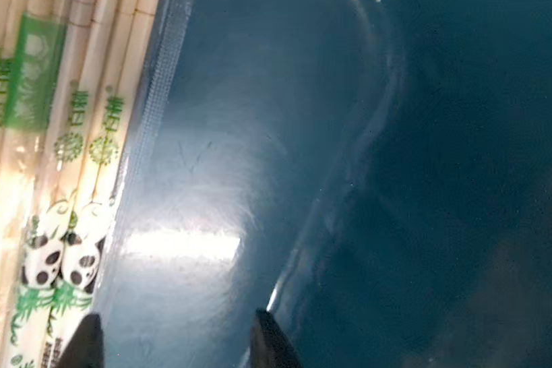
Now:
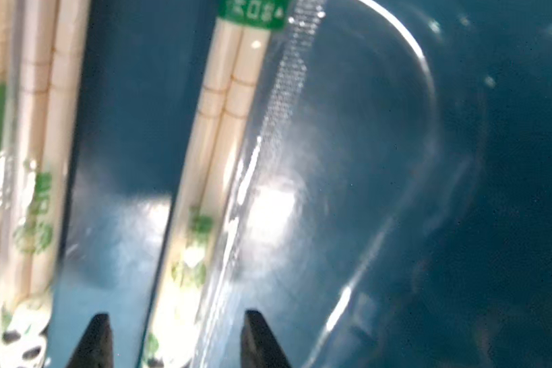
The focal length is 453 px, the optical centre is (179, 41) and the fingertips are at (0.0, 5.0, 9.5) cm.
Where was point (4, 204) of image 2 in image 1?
[52, 119]
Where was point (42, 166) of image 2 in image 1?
[79, 85]
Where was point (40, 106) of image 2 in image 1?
[83, 37]
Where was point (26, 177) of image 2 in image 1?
[67, 95]
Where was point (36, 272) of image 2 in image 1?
[65, 178]
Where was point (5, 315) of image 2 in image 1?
[36, 221]
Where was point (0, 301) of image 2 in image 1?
[36, 208]
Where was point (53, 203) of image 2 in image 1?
[87, 117]
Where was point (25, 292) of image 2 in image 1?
[55, 197]
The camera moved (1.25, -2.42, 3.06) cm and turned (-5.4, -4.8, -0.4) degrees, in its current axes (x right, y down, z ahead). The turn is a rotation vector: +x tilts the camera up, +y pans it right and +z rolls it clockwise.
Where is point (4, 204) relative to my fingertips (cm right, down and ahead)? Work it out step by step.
Match in image 1: (52, 119)
Lens distortion: small
With the camera's turn undone = (52, 119) rotated by (5.4, 4.8, 0.4) degrees = (93, 74)
Disparity in y = 74 - 204 = -130 px
Pixels from centre = 74 - 41 = 33 px
Depth = (focal length * move down - pixels from centre * move ahead) / disparity = (453 * (-2.42) - 33 * 3.06) / (-130) = (-1096.26 - 100.98) / (-130) = -1197.24 / (-130) = 9.2 cm
Right of the camera ≈ -3.6 cm
Down from the camera ≈ 3.1 cm
From the fingertips = (right, down, depth) - fingertips = (-3.6, 3.1, 9.2) - (0.0, 5.0, 9.5) = (-3.6, -1.9, -0.3) cm
Would closing now pinch that exact spot? no
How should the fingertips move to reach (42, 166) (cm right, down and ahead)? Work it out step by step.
Match in image 1: (79, 85)
Lens distortion: small
With the camera's turn undone = (79, 85) rotated by (5.4, 4.8, 0.4) degrees = (118, 41)
Disparity in y = 41 - 166 = -125 px
Pixels from centre = 41 - 41 = 0 px
Depth = (focal length * move down - pixels from centre * move ahead) / disparity = (453 * (-2.42) - 0 * 3.06) / (-125) = (-1096.26 - 0) / (-125) = -1096.26 / (-125) = 8.8 cm
Right of the camera = (x - centre x) * depth / focal length = (42 - 179) * 8.8 / 453 = -2.7 cm
Down from the camera = (y - centre y) * depth / focal length = (166 - 41) * 8.8 / 453 = 2.4 cm
From the fingertips = (right, down, depth) - fingertips = (-2.7, 2.4, 8.8) - (0.0, 5.0, 9.5) = (-2.7, -2.6, -0.7) cm
Would closing now pinch that exact spot? no
